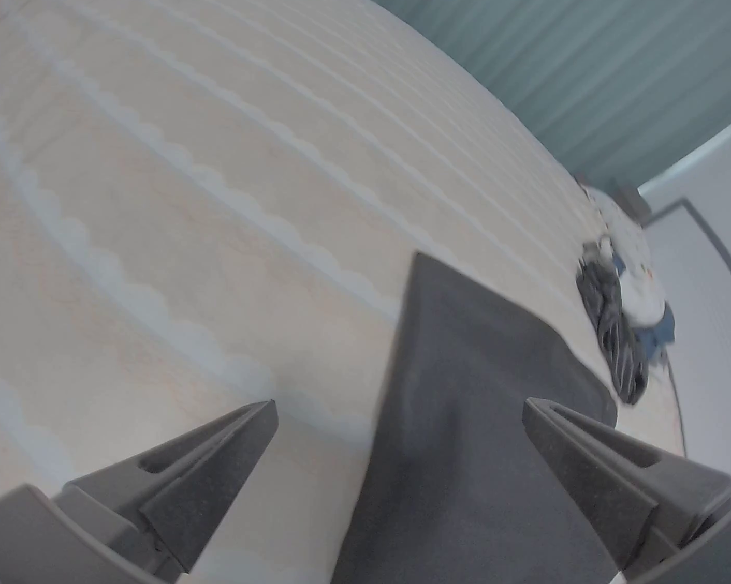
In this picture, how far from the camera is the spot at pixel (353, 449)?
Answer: 12.2 cm.
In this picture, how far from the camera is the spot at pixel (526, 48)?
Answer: 85.1 cm.
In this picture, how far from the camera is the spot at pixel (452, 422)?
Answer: 14.0 cm.
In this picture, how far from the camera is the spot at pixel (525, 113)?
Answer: 110.0 cm.
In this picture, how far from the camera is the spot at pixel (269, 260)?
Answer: 14.5 cm.
